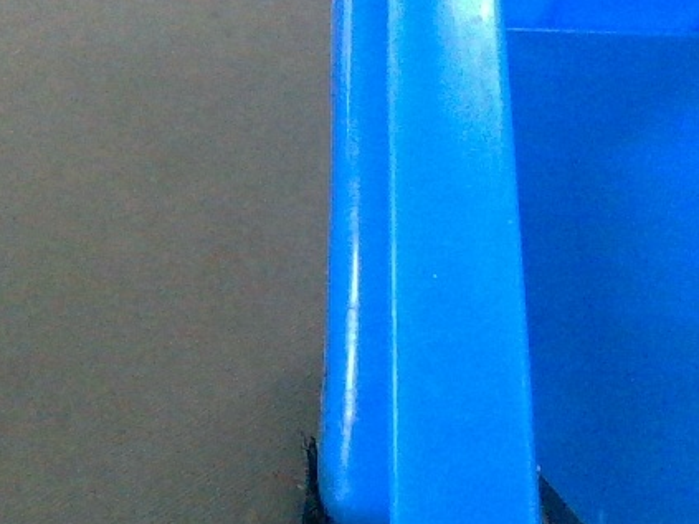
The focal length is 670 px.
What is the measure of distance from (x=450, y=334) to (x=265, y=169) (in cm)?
41.8

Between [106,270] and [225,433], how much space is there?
134 mm

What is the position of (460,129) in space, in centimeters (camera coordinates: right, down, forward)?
(1.3, -1.6, 8.1)

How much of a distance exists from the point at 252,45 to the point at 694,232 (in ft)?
1.40

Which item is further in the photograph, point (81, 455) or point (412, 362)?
point (81, 455)

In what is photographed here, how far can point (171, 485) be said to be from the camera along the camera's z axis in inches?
12.31

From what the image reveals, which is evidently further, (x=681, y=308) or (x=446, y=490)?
(x=681, y=308)

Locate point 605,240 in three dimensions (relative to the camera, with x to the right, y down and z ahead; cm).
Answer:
(10.0, -0.8, 26.3)

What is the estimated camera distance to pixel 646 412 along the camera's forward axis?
23.3 centimetres

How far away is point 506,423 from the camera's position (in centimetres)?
6.8

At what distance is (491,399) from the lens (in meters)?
0.07

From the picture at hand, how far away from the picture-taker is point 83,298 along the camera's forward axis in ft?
1.26

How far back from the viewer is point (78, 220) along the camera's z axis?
1.405 feet

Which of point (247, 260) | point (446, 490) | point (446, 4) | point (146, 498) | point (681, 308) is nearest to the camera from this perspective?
point (446, 490)

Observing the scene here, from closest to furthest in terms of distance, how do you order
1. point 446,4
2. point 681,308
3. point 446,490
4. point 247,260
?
point 446,490, point 446,4, point 681,308, point 247,260

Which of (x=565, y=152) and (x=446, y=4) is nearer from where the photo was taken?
(x=446, y=4)

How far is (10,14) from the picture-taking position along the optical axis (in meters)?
0.59

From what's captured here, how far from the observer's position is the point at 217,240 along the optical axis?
425mm

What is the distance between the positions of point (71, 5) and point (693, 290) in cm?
57.1

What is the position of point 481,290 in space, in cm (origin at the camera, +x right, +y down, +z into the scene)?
(1.4, 0.3, 7.3)

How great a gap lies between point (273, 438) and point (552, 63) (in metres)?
0.22

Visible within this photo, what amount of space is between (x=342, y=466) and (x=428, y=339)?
17 mm

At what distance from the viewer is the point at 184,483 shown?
1.031 feet
